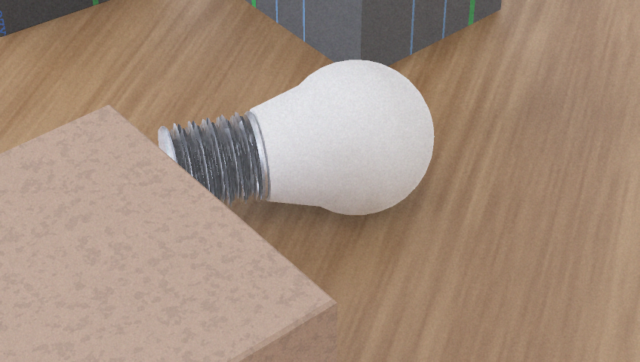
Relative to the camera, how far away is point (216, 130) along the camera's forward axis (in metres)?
0.347

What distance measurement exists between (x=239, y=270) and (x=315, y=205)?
0.101 m

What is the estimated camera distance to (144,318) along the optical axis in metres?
0.250

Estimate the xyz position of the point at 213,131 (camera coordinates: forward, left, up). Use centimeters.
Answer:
(34.5, 2.8, 1.3)

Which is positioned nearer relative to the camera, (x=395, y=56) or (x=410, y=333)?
(x=410, y=333)

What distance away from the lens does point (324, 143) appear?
343 millimetres

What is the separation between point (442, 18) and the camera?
431 mm

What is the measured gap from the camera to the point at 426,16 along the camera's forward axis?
16.71 inches

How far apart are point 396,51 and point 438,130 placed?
0.122ft

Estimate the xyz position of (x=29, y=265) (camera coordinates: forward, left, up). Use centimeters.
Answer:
(26.1, 5.9, -1.7)

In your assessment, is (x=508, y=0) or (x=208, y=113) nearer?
(x=208, y=113)

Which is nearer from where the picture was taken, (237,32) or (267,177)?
(267,177)

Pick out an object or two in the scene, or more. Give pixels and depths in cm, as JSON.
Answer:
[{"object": "bulb", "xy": [316, 143], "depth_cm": 34.3}]

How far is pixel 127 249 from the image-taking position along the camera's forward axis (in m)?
0.264

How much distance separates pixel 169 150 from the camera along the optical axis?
1.118 ft

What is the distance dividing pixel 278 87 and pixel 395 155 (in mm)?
83

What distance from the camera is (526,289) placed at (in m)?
0.348
